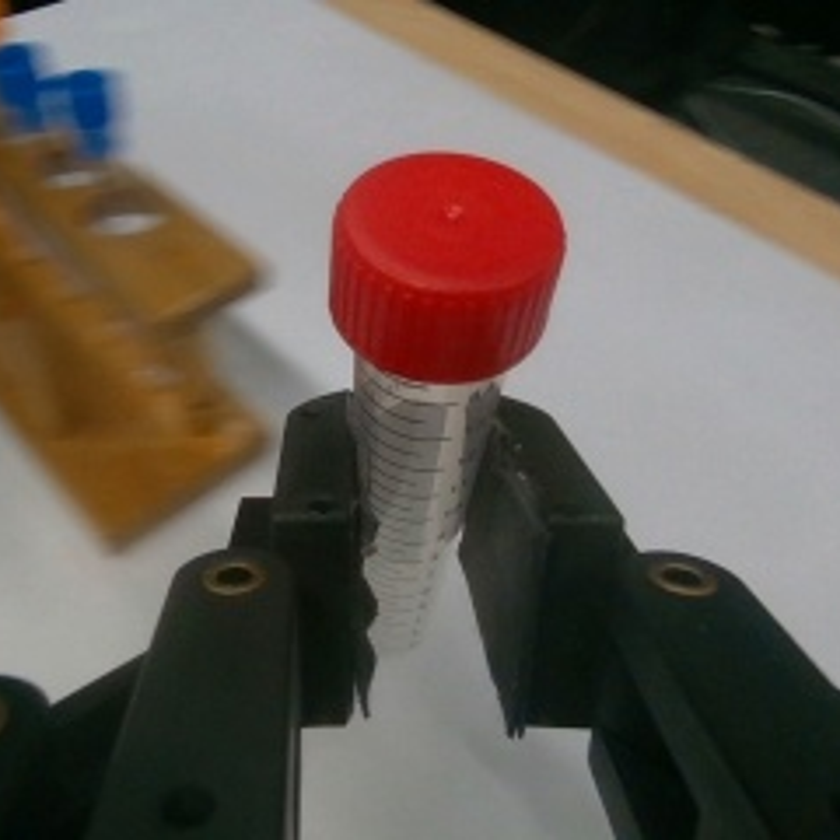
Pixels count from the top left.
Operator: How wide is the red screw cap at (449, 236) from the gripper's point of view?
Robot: 1.7 cm
